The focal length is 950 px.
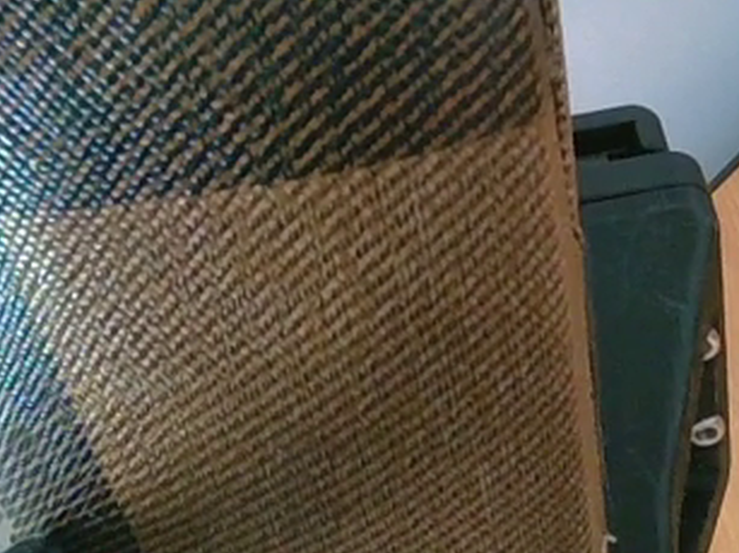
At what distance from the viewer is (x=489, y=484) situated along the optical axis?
9.1cm

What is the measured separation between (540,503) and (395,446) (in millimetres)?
16

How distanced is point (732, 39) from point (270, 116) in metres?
0.59

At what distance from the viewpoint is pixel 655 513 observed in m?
0.12

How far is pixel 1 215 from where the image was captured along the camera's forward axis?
8.5 centimetres

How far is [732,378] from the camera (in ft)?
1.61

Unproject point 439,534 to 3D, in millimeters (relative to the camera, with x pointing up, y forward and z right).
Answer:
(-25, 93, 7)

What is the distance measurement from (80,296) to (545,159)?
0.04 metres

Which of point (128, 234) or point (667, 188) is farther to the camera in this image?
point (667, 188)

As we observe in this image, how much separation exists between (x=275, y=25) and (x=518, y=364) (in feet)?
0.12

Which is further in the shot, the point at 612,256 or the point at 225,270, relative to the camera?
the point at 612,256

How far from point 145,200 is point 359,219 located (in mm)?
19

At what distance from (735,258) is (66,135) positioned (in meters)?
0.51

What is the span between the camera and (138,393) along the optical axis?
0.09 meters

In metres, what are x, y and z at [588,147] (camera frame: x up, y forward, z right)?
(0.022, 0.157, 0.037)

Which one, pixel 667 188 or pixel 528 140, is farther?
pixel 667 188

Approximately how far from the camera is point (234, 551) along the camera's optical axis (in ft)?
0.32

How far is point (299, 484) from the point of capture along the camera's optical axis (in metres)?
0.09

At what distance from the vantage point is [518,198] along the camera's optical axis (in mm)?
81

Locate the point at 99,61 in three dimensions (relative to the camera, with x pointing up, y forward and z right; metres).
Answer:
(0.018, 0.078, -0.022)

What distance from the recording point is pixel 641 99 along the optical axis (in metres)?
0.62
